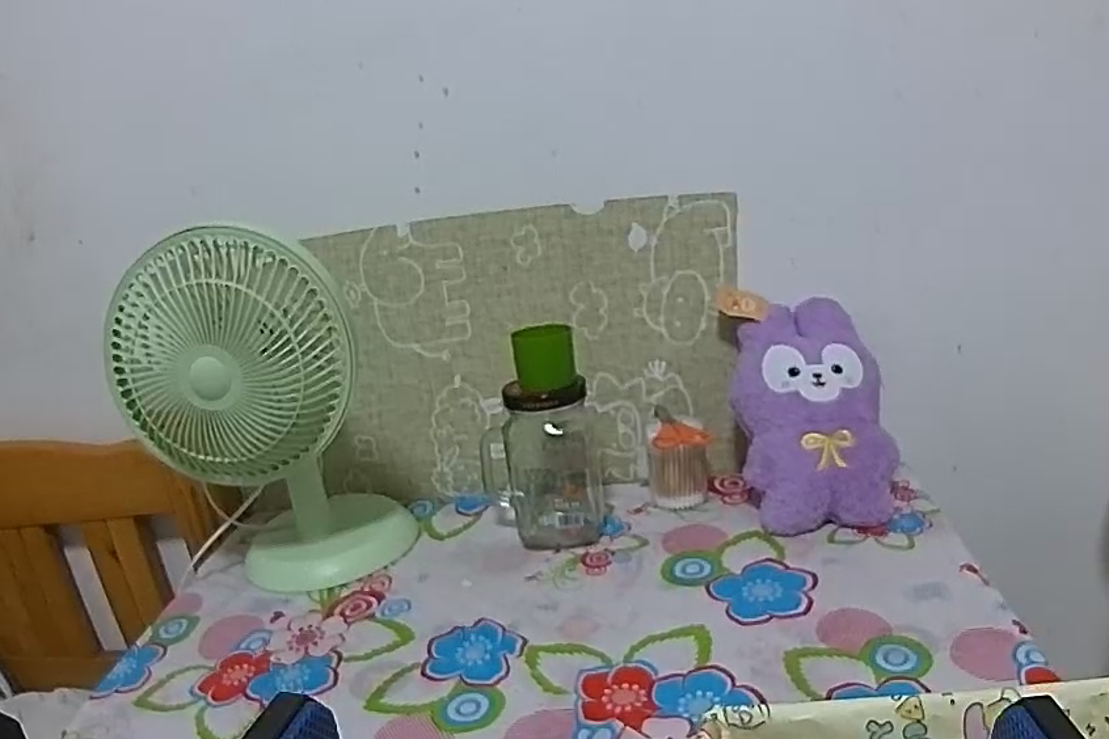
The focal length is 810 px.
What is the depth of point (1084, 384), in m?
0.81
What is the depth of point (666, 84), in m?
0.69
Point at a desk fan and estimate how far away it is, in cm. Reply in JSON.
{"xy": [227, 325], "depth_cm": 52.8}
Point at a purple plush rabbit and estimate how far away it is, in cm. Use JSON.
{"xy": [802, 396], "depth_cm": 69.2}
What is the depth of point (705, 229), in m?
0.74
